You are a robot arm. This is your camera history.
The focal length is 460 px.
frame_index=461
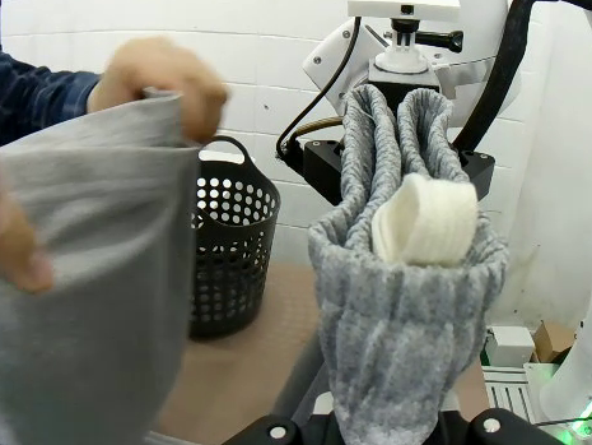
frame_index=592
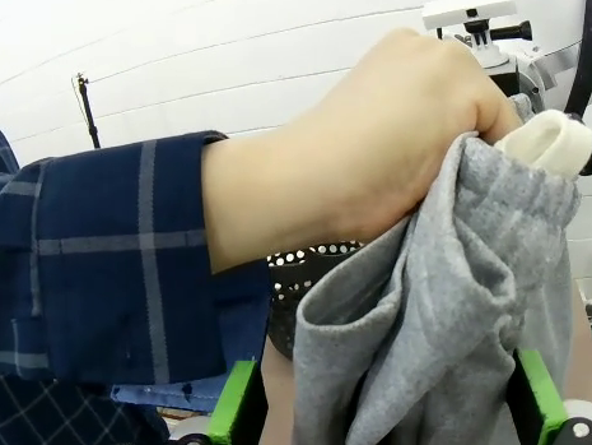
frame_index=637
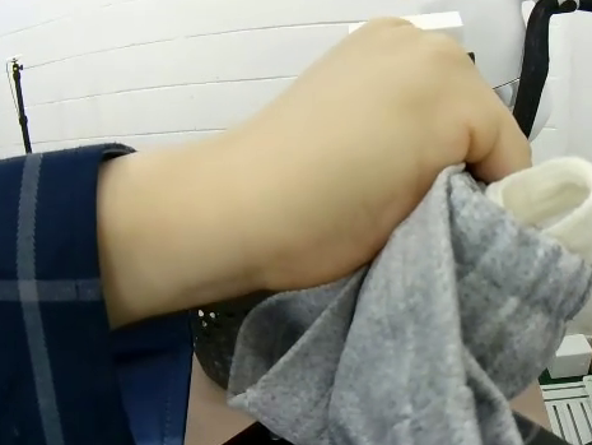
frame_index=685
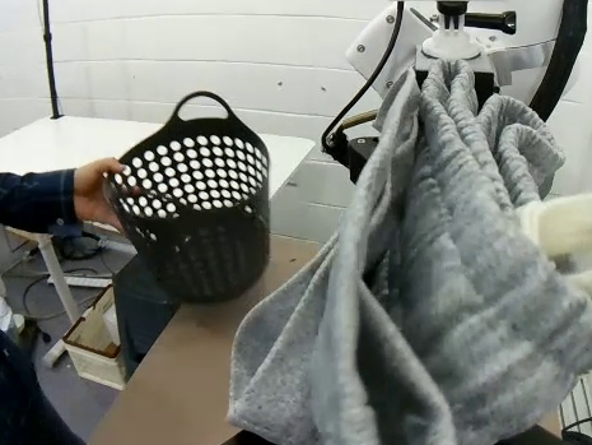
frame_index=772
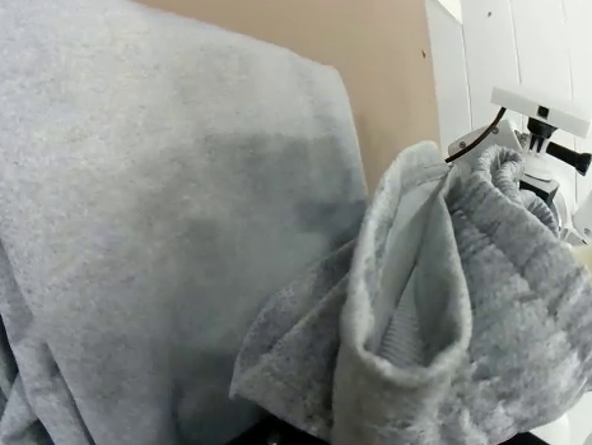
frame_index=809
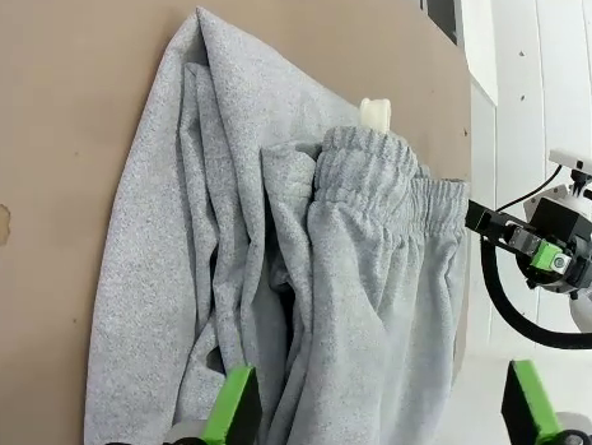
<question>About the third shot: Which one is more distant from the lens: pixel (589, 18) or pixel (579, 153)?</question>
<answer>Seen from the camera, of pixel (589, 18) and pixel (579, 153) the further one is pixel (579, 153).</answer>
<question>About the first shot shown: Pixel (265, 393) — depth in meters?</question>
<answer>The camera sees pixel (265, 393) at a depth of 0.59 m.</answer>
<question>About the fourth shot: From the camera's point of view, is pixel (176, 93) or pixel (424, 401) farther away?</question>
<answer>Measured from the camera, the farther of pixel (424, 401) and pixel (176, 93) is pixel (176, 93).</answer>
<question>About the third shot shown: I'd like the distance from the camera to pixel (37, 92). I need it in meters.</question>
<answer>From the lens, pixel (37, 92) is about 1.84 m away.</answer>
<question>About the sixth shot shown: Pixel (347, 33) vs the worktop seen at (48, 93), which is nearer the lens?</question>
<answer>From the camera's viewpoint, the closer of pixel (347, 33) and the worktop seen at (48, 93) is the worktop seen at (48, 93).</answer>
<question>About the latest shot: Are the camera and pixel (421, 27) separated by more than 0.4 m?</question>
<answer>yes</answer>
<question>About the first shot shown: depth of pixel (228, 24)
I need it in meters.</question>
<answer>The camera is separated from pixel (228, 24) by 1.59 m.</answer>
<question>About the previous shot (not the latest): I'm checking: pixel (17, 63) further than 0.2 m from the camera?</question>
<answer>no</answer>
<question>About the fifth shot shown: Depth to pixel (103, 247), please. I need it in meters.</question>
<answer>The range from the camera to pixel (103, 247) is 0.15 m.</answer>
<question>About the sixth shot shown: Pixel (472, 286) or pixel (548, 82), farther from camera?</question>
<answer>Of pixel (472, 286) and pixel (548, 82), the more remote from the camera is pixel (472, 286).</answer>
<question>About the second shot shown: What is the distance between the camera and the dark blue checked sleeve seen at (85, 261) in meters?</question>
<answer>Along the camera's viewing axis, the dark blue checked sleeve seen at (85, 261) is 0.17 m out.</answer>
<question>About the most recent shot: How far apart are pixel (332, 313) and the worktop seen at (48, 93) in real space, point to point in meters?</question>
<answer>The estimated distance from the worktop seen at (48, 93) to pixel (332, 313) is 0.13 m.</answer>
